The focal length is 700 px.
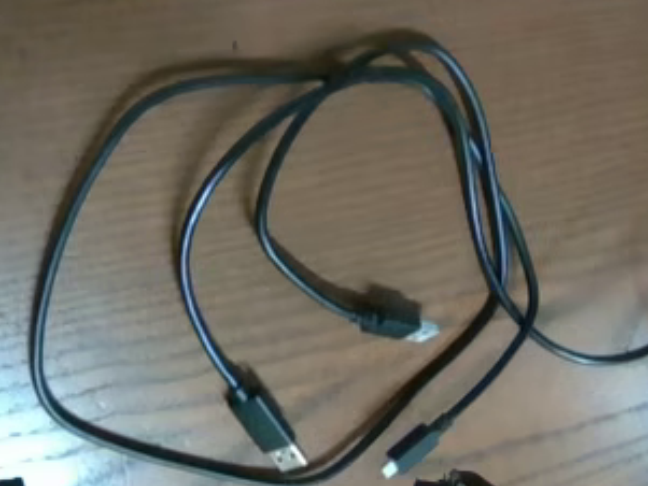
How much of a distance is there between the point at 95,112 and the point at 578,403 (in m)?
0.28

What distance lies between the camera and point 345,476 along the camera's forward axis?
11.86 inches

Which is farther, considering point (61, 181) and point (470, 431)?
point (470, 431)

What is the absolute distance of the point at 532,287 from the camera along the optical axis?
33.7cm

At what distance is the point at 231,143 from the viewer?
25.8 cm

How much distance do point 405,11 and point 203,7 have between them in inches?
3.42

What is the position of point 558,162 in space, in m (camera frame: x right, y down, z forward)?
(0.106, -0.037, 0.343)

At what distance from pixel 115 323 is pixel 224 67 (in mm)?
101

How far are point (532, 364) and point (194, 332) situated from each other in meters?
0.17

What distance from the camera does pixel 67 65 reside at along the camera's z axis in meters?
0.23

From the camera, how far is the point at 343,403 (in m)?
0.30

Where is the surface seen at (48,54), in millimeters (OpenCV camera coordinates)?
(-91, -62, 222)

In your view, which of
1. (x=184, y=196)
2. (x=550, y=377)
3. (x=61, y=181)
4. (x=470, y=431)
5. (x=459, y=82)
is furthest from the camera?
(x=550, y=377)

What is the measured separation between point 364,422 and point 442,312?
5.9cm

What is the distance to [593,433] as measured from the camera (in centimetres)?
37.6

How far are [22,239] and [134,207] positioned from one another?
4.0cm

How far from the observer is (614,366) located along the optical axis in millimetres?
378

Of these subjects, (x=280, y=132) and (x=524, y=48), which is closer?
(x=280, y=132)

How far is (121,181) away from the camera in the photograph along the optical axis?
0.783 feet

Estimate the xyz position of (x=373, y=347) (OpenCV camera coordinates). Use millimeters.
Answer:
(20, 44, 301)

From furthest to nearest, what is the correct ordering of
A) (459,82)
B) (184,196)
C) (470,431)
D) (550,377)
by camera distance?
(550,377), (470,431), (459,82), (184,196)

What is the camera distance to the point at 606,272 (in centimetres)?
36.7

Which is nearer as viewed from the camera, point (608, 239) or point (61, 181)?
point (61, 181)
